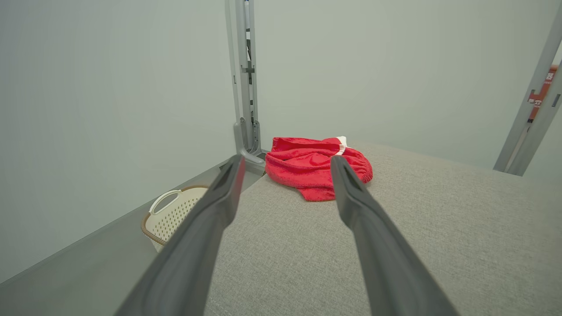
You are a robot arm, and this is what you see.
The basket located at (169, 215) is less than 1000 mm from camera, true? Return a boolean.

True

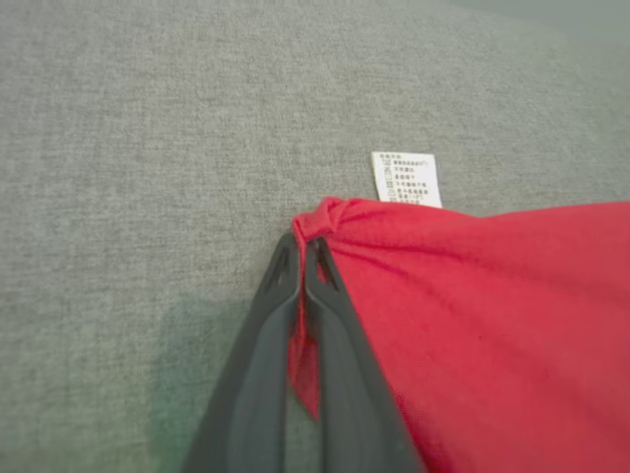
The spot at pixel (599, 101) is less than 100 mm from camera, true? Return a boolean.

False

